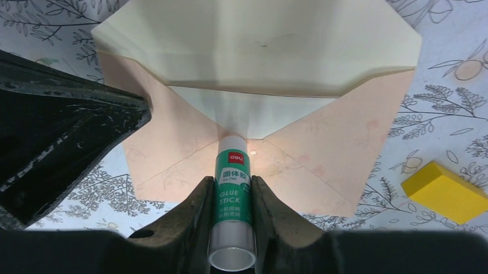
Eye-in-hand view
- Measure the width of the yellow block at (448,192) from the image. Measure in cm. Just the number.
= 2.8
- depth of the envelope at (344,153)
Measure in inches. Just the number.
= 6.7
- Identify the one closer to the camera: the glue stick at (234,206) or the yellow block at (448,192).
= glue stick
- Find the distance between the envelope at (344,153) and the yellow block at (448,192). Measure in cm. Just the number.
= 6.8
